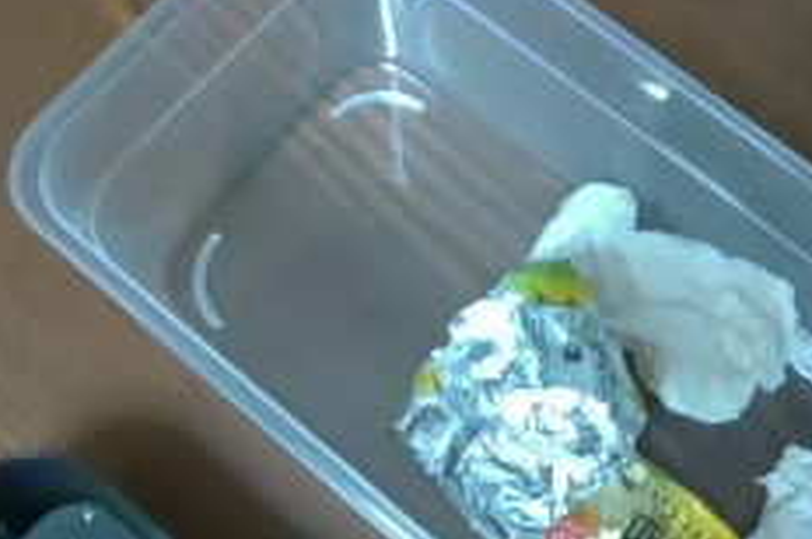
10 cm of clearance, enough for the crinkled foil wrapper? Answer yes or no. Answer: Yes.
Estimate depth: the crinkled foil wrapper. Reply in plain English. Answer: 31.5 cm or so.
